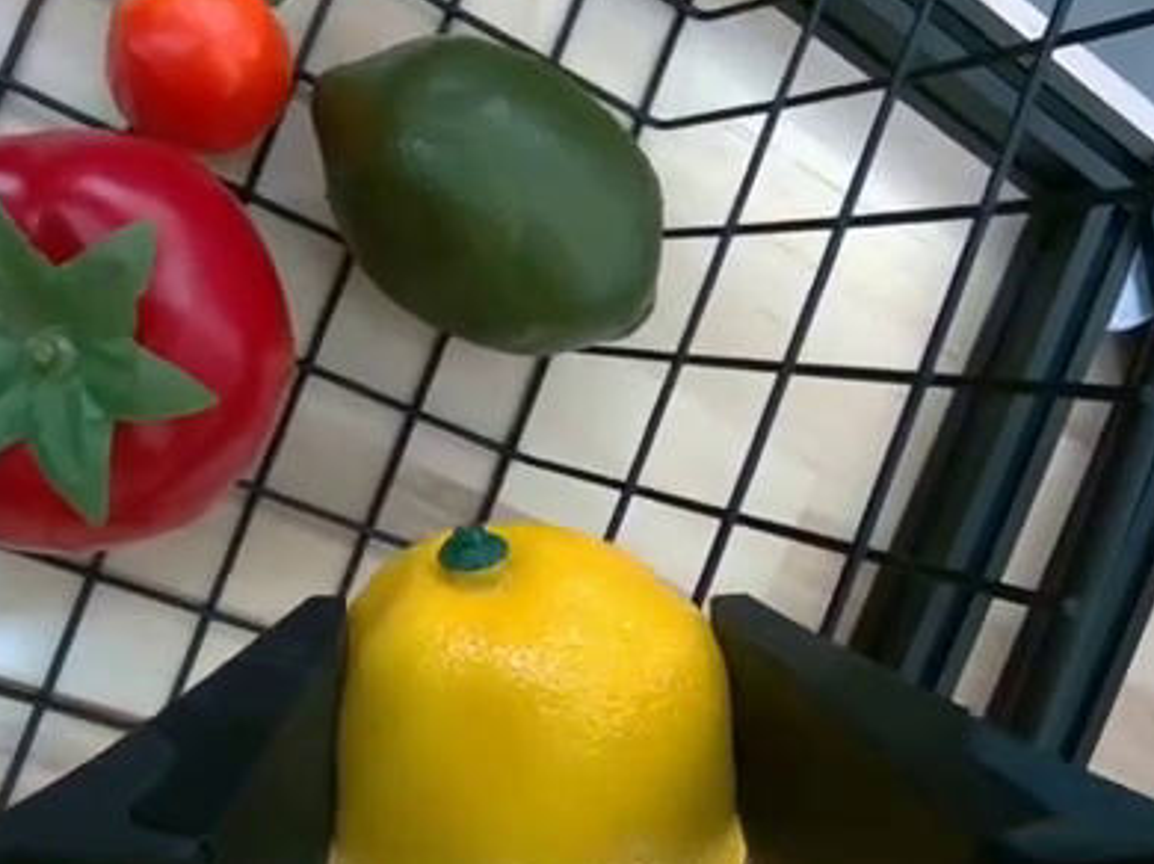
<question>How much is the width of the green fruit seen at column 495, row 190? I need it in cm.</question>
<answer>Best guess: 6 centimeters.</answer>
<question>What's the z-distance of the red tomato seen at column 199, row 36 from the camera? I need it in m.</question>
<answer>Somewhere near 0.17 meters.</answer>
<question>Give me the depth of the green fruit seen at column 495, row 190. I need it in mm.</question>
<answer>That's 168 millimeters.</answer>
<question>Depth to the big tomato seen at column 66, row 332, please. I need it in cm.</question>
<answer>Maybe 13 centimeters.</answer>
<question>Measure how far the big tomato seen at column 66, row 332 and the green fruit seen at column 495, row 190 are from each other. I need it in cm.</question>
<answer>My estimate is 8 centimeters.</answer>
